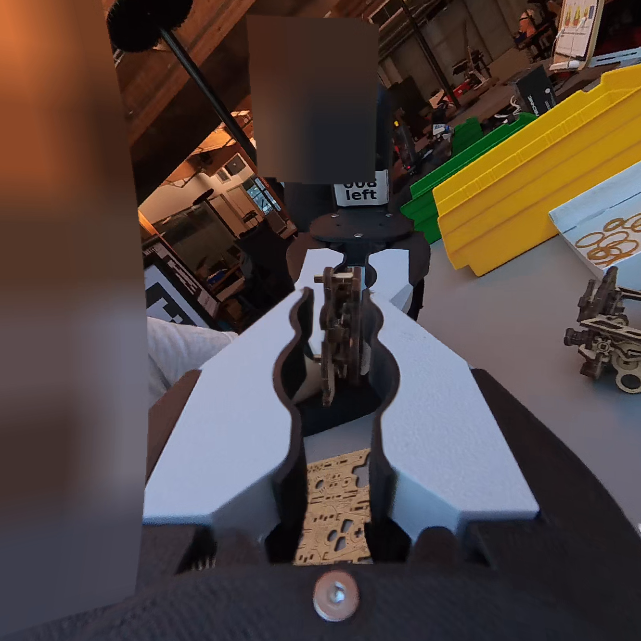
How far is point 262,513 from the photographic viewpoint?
0.070 m

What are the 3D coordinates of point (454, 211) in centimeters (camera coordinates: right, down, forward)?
(16.6, -13.4, 46.8)

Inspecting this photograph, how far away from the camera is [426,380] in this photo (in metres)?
0.089

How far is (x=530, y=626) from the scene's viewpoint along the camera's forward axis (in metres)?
0.045

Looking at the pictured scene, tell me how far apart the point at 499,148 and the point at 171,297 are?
2.710ft

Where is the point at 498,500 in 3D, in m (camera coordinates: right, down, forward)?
(0.030, 0.030, 0.063)

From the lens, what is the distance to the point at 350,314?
0.526 feet

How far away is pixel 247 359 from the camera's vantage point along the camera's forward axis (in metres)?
0.099

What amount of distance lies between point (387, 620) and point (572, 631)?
0.073 ft

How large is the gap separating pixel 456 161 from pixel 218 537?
0.983m

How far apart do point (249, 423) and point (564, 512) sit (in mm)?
59

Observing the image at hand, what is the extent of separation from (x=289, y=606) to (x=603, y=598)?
4.3 cm

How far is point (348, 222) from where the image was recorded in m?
0.279

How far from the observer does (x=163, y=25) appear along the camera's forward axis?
1739mm

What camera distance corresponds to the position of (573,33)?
95.8 centimetres

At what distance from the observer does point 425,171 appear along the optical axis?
1179mm

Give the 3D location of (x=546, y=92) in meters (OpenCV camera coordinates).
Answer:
(0.599, -0.600, 0.993)

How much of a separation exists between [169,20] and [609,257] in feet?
6.834
